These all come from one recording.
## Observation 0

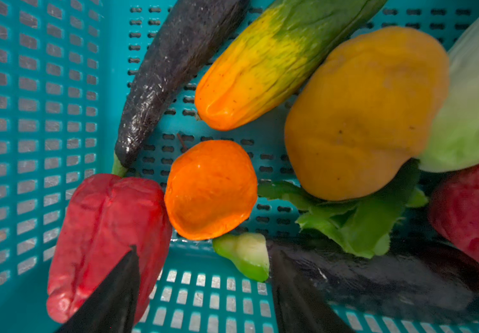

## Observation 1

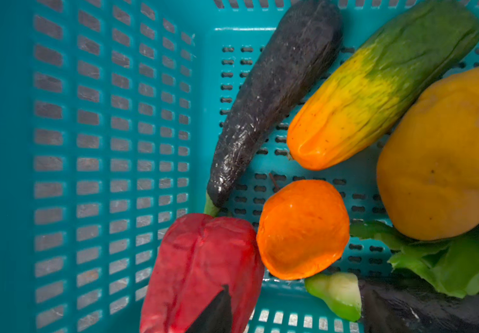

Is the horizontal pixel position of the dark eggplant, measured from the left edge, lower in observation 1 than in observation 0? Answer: No
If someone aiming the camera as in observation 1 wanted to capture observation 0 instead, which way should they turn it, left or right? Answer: Right
